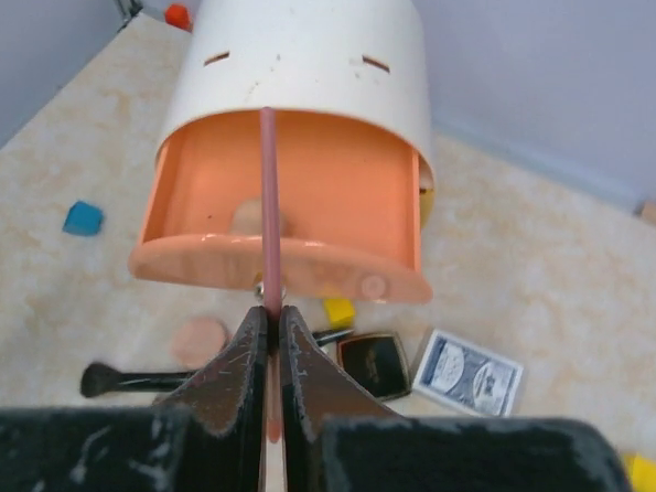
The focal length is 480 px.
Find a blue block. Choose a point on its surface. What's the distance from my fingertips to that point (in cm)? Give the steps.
Where the fingertips would meet: pixel (276, 315), depth ≈ 14.9 cm
Blue block: pixel (85, 215), depth ≈ 54.5 cm
Ahead = object depth - fingertip depth = 54.5 - 14.9 = 39.6 cm
Right of the fingertips ≈ -23.0 cm
Down from the fingertips ≈ -5.9 cm
Total distance = √(ahead² + right² + down²) = √(39.6² + (-23.0)² + (-5.9)²) = 46.2 cm
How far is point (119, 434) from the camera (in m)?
0.033
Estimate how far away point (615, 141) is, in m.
0.520
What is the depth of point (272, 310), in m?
0.135
